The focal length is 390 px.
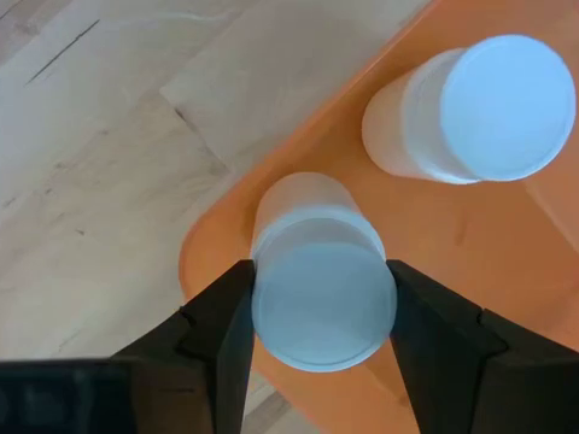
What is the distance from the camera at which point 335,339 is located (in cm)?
9.4

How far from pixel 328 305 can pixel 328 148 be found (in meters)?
0.088

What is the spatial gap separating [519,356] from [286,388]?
0.138 metres

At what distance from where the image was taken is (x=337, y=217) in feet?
0.341

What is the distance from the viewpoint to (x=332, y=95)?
0.163m

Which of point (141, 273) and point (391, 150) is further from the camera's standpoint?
point (141, 273)

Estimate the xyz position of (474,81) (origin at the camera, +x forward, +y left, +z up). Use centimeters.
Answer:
(9.4, -4.5, 3.3)

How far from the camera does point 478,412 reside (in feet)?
0.204

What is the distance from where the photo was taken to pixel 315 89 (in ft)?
0.531

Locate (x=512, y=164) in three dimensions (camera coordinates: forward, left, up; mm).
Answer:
(97, -56, 13)

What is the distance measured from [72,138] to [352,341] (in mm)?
136

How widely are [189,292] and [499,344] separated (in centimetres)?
13.3

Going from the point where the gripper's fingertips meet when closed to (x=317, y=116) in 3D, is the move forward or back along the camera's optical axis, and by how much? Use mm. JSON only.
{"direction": "forward", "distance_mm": 54}

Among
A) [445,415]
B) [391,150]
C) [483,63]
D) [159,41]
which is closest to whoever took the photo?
[445,415]

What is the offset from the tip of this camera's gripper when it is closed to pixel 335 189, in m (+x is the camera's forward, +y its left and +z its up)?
(0.028, -0.005, 0.028)

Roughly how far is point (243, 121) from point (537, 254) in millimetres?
146

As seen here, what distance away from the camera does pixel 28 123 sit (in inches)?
6.13

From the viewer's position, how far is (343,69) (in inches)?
6.36

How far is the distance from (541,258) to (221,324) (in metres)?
0.168

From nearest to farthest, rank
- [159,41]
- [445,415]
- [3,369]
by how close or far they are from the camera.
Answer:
[3,369]
[445,415]
[159,41]

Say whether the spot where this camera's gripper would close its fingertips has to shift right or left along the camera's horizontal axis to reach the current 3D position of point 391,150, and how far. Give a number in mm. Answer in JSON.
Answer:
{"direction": "right", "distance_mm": 24}

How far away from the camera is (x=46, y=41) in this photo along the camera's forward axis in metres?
0.152

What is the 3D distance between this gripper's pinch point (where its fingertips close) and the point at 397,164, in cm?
5.6

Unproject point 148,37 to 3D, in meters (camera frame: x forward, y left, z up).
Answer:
(0.155, 0.056, 0.071)

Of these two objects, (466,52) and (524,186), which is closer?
(466,52)

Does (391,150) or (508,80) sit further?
(391,150)

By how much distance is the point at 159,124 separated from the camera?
0.524 feet
